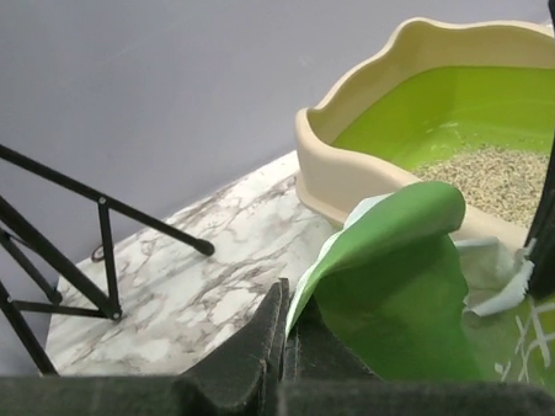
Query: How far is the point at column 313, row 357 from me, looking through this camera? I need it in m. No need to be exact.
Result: 0.09 metres
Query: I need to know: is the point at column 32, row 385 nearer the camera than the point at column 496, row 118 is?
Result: yes
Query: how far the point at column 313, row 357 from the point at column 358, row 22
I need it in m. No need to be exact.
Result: 0.68 metres
